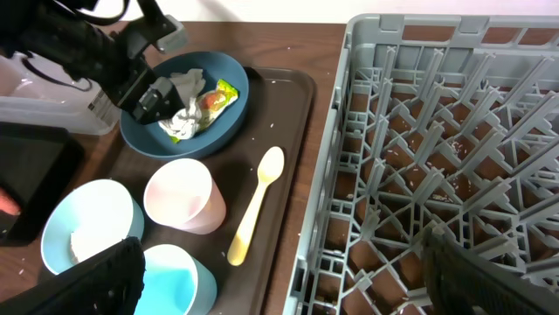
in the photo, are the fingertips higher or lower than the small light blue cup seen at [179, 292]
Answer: higher
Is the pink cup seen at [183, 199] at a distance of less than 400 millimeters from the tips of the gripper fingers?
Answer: yes
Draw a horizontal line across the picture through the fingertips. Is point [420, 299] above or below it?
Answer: below
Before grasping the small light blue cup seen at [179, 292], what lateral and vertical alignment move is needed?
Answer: 114 millimeters to the left / 210 millimeters down
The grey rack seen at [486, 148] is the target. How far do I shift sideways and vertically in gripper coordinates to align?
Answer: 219 millimeters to the right / 44 millimeters down
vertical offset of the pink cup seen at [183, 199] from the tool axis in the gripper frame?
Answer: 121 millimeters down
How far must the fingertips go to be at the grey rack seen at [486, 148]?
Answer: 301 millimeters
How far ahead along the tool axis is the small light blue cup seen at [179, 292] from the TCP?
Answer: 160 millimeters
